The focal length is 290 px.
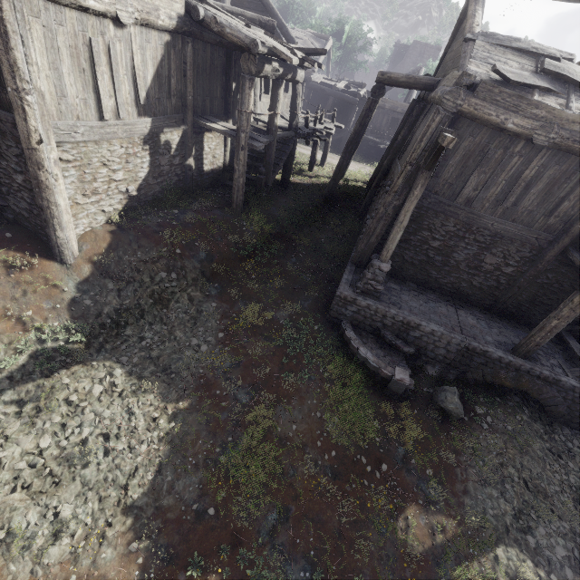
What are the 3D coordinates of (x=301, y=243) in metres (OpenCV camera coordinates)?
(0.47, -1.92, 11.92)

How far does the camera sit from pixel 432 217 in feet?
30.7

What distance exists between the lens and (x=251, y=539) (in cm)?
552

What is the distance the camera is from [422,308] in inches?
374

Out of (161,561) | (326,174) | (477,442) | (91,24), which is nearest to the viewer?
(161,561)

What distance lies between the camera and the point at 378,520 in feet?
20.2

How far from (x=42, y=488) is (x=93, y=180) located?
692cm

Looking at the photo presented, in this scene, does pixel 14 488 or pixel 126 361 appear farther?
pixel 126 361

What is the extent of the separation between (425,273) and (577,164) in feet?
15.6

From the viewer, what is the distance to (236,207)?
10883 millimetres

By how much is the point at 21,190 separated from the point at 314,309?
27.2 ft

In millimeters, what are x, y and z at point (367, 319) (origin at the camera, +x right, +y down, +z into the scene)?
(2426, 922, 9078)

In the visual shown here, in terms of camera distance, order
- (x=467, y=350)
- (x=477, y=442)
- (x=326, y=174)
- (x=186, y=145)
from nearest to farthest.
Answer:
1. (x=477, y=442)
2. (x=467, y=350)
3. (x=186, y=145)
4. (x=326, y=174)

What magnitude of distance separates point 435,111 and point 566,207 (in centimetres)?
469

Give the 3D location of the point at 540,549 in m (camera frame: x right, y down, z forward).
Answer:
(5.56, 5.76, 6.43)

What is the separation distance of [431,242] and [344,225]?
4.70m

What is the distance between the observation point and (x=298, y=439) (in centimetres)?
693

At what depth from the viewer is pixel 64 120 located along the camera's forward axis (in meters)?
6.52

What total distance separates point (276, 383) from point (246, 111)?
326 inches

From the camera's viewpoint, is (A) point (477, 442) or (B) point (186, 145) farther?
(B) point (186, 145)

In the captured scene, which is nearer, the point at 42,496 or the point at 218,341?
the point at 42,496

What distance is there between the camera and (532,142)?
770 centimetres

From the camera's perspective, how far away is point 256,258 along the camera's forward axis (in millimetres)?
10289
